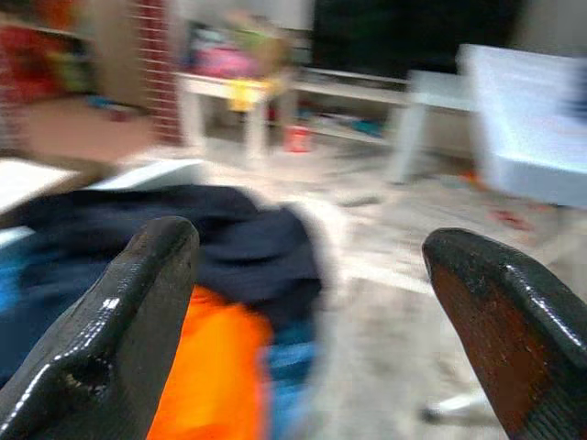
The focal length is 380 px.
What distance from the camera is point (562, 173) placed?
0.396 metres

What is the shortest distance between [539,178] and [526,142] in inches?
2.21

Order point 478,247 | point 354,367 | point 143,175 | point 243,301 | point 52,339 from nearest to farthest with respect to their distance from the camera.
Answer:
point 52,339, point 478,247, point 243,301, point 143,175, point 354,367

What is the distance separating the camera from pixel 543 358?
0.198ft

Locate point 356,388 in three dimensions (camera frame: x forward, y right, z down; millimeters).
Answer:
(948, 149, 424)

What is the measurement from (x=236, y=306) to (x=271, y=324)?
1.78 inches

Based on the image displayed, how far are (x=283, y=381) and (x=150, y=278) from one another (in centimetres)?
30.8

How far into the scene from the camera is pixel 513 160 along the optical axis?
0.409m

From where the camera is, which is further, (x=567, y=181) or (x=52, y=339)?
(x=567, y=181)

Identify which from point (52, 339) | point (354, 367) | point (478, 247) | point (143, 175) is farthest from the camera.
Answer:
point (354, 367)

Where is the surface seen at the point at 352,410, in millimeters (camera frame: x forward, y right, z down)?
(903, 133, 457)

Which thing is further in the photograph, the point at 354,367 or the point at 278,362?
the point at 354,367

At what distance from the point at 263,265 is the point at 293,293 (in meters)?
0.044

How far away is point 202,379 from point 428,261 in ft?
0.764

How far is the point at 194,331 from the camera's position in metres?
0.319

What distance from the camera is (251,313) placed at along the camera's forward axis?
358 mm

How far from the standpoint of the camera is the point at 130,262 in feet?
0.237

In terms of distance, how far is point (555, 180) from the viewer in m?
0.401

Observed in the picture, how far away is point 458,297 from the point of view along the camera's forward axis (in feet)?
0.278

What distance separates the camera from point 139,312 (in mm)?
64

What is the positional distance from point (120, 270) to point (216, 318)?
274 millimetres

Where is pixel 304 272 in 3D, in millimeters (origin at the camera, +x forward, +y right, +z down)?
(393, 7, 54)

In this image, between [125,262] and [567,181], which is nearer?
[125,262]
